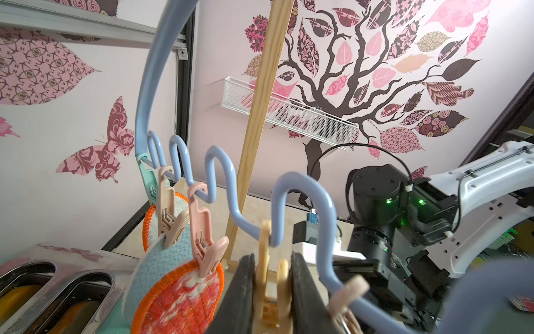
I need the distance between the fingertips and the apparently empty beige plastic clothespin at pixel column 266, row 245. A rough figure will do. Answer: Straight-line range from the fingertips to the apparently empty beige plastic clothespin at pixel column 266, row 245: 1 inch.
